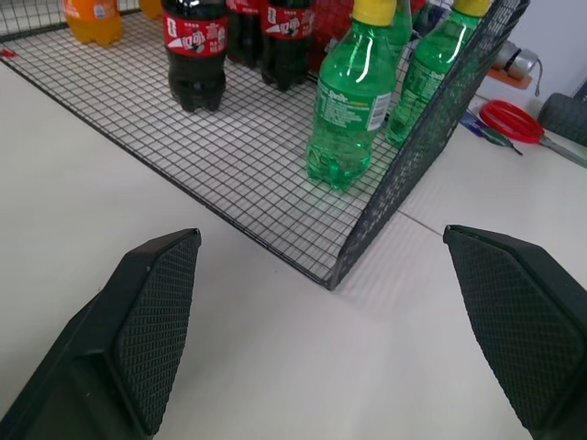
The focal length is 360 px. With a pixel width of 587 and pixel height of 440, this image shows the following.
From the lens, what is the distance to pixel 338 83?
28.7cm

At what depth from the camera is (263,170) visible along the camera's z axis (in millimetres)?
351

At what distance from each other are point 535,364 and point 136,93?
0.440 metres

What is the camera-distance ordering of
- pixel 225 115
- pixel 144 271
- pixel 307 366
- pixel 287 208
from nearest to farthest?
1. pixel 144 271
2. pixel 307 366
3. pixel 287 208
4. pixel 225 115

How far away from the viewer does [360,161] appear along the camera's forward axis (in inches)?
13.63

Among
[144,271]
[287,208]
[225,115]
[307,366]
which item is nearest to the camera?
[144,271]

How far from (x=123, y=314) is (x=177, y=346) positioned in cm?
2.4

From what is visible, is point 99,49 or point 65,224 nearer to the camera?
point 65,224

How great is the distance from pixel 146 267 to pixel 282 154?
316 mm

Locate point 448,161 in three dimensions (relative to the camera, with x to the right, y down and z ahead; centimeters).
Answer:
(18.7, -6.9, 42.2)

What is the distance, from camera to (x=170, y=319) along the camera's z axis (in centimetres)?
7.7

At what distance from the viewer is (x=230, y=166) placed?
0.348 meters

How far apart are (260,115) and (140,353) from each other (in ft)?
1.266

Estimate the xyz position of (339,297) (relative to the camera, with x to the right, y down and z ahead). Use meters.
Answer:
(0.037, 0.056, 0.264)

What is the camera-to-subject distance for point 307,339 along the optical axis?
237 millimetres

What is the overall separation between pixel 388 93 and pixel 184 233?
26.2 centimetres

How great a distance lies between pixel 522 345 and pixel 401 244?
0.247 meters

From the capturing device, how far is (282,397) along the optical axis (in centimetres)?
20.9

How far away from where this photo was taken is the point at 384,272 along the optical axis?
0.942ft

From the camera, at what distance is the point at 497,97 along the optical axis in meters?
0.555

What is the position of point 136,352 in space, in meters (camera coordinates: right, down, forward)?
(-0.027, 0.023, 0.062)

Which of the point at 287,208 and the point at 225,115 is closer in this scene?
the point at 287,208

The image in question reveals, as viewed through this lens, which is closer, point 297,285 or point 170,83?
point 297,285
